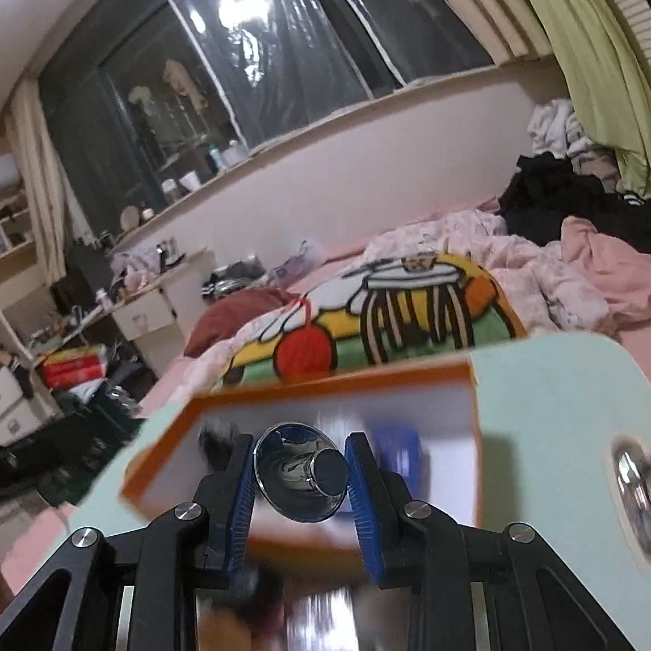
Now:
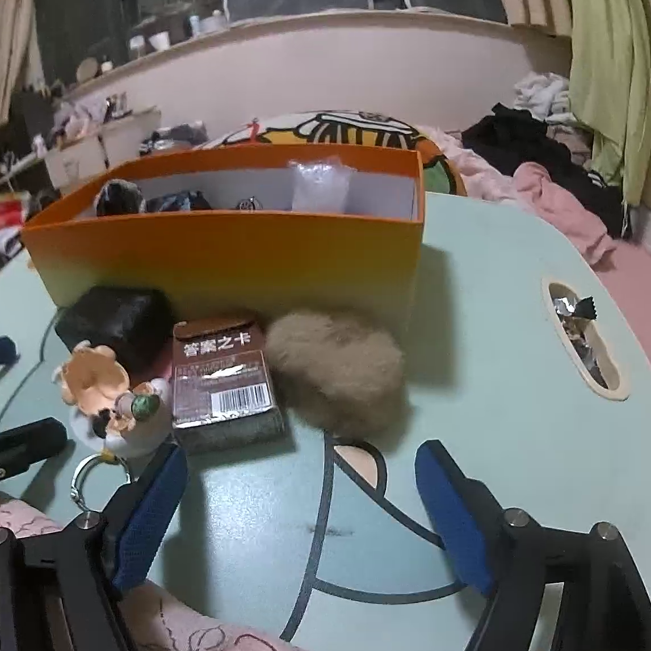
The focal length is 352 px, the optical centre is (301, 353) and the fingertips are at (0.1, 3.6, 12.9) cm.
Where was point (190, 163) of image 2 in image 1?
[262, 396]
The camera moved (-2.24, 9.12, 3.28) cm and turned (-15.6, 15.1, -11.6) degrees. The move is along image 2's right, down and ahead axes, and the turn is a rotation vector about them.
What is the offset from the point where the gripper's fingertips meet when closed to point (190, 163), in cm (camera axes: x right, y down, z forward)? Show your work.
In image 1: (262, 396)
Lens distortion: too large to triangulate
Estimated depth ~ 22.0 cm
Right of the camera ~ -8.1 cm
Down from the camera ~ -13.8 cm
Offset = (right, down, depth) - fingertips = (-8.1, -13.8, 22.0) - (0.1, 3.6, 12.9) = (-8.2, -17.4, 9.1) cm
Between the fingers? no
